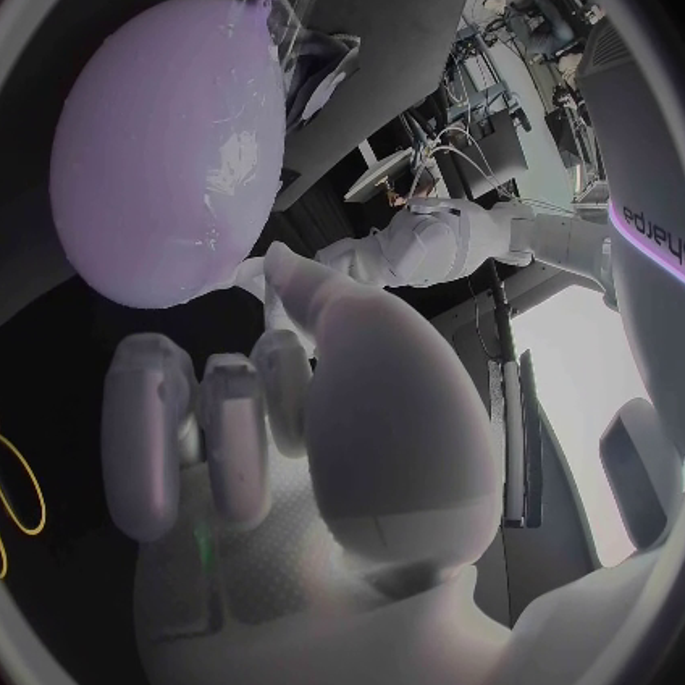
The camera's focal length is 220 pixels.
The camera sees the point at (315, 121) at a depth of 13.3 inches.
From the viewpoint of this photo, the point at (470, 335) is 110.6 inches away.
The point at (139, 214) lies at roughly 2.4 inches from the camera.
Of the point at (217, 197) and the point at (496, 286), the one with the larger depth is the point at (496, 286).
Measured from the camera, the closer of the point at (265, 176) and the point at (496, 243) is the point at (265, 176).
